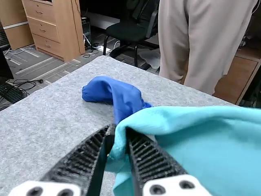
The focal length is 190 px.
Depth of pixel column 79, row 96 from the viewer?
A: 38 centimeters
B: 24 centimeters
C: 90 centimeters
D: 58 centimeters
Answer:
D
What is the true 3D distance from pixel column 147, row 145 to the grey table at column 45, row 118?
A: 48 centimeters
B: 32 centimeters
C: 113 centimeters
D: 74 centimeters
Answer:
A
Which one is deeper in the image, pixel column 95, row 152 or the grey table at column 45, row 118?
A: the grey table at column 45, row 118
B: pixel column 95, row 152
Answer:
A
